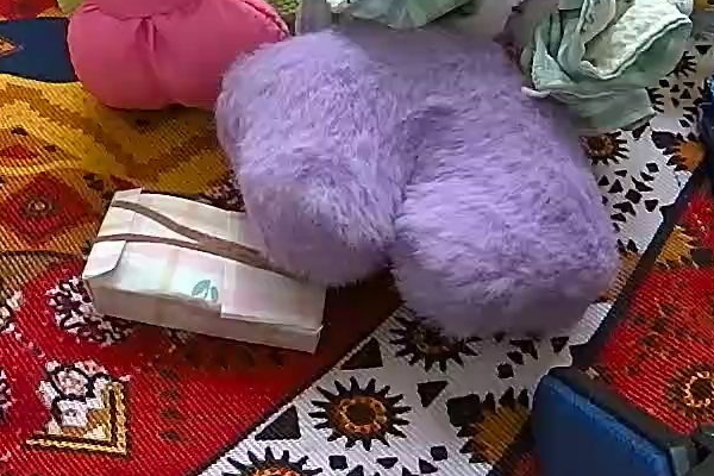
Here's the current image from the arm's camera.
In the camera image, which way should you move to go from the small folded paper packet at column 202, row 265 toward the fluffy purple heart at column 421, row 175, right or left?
right

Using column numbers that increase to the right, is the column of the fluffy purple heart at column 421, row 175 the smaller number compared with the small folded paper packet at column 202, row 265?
no

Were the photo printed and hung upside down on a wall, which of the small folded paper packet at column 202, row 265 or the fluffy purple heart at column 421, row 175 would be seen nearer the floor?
the fluffy purple heart

